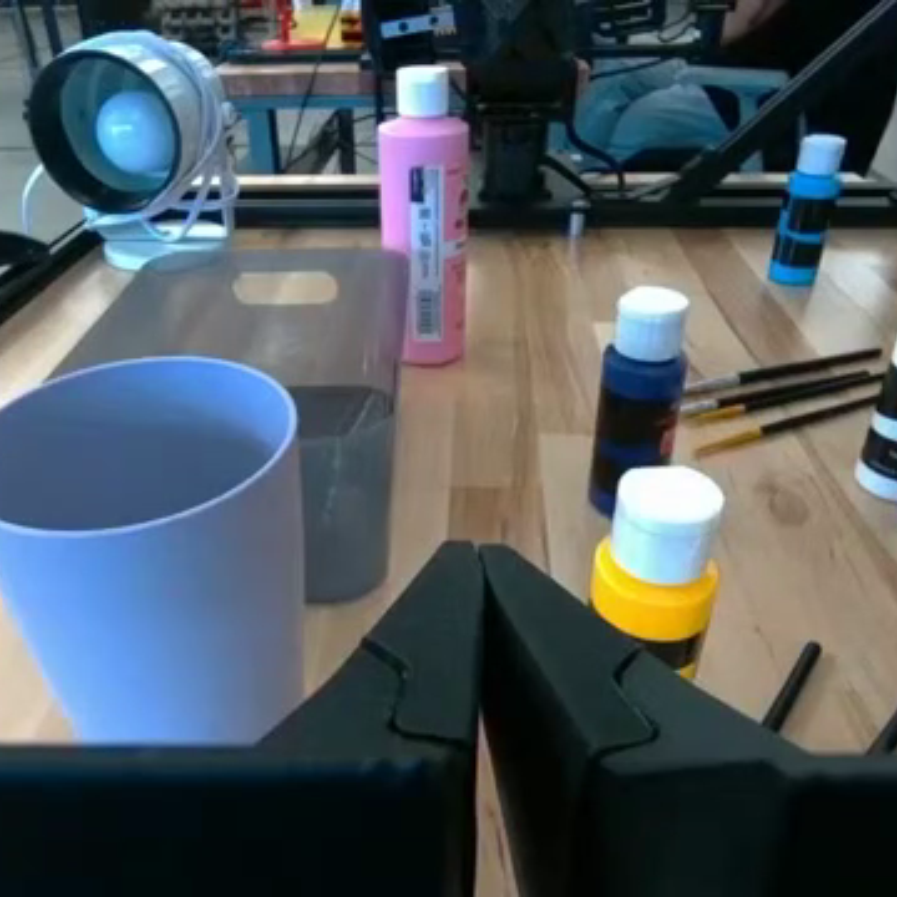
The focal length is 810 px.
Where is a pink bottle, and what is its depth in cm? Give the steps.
Position in the image: (427, 135)
Endpoints: (423, 66), (423, 362)
Apparent span = 362 - 66 = 296 px
True span ≈ 16.5 cm
Distance = focal length * true span / apparent span = 810 * 16.5 / 296 = 45.2 cm
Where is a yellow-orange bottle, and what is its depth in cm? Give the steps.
Position in the image: (654, 584)
Endpoints: (596, 551), (719, 580)
Apparent span = sqrt((719 - 596)^2 + (580 - 551)^2) = 126 px
True span ≈ 3.3 cm
Distance = focal length * true span / apparent span = 810 * 3.3 / 126 = 21.2 cm
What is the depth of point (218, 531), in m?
0.166
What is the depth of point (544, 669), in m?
0.071
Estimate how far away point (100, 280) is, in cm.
63.8
